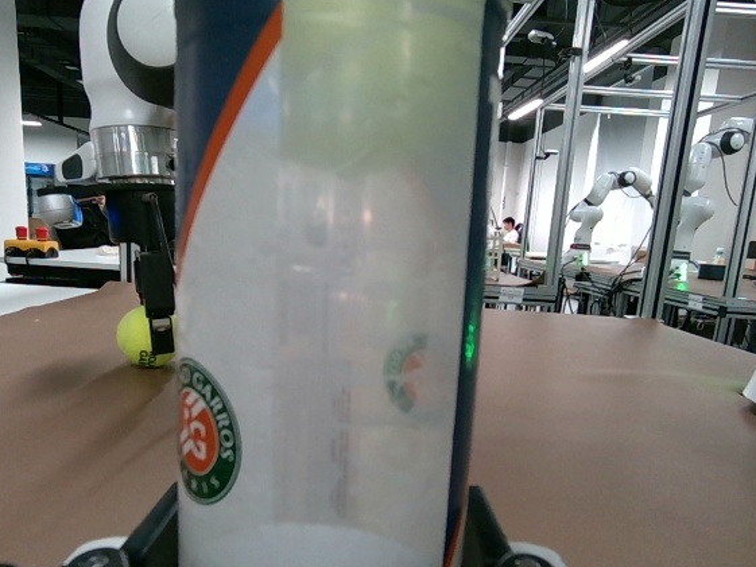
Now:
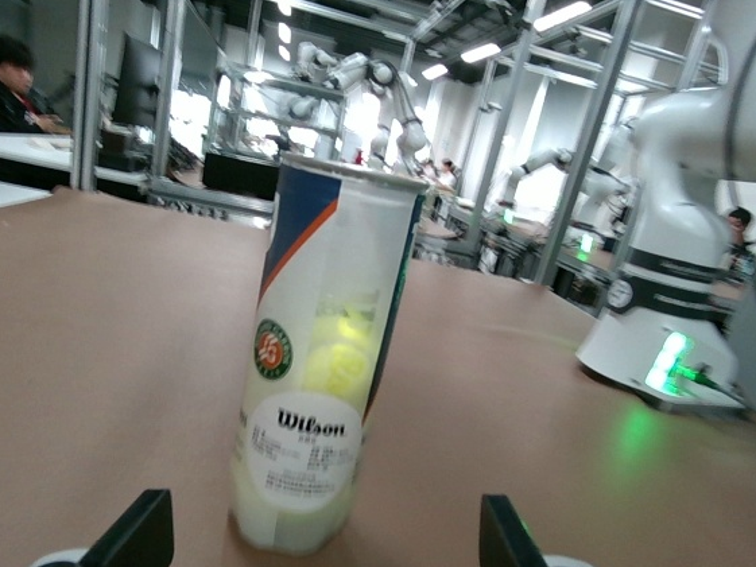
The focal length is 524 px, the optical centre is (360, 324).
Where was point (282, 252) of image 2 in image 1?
[187, 185]
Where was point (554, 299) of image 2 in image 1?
[671, 333]
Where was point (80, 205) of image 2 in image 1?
[123, 296]
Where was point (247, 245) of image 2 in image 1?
hidden
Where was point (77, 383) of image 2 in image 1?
[27, 506]
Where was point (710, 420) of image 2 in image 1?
out of view
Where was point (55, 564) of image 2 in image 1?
on the gripper
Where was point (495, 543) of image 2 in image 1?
on the gripper
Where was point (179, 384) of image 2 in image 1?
hidden
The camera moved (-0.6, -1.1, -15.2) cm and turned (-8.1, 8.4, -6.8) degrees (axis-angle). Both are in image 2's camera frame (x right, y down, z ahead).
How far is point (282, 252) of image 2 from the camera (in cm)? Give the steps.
Match in image 1: (187, 185)
Lens distortion: small
Corrected for the turn = (187, 185) rotated by (8.1, -8.4, 6.8) degrees = (109, 63)
Disparity in y = 63 - 252 = -189 px
Pixels from centre = 63 - 324 = -261 px
Depth = (focal length * move down - pixels from centre * move ahead) / disparity = (524 * (-1.1) - (-261) * (-15.2)) / (-189) = (-576.4 - 3967.2) / (-189) = -4543.6 / (-189) = 24.0 cm
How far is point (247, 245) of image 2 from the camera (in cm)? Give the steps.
Match in image 1: hidden, so can't triangulate
Estimated depth ~ 105.4 cm
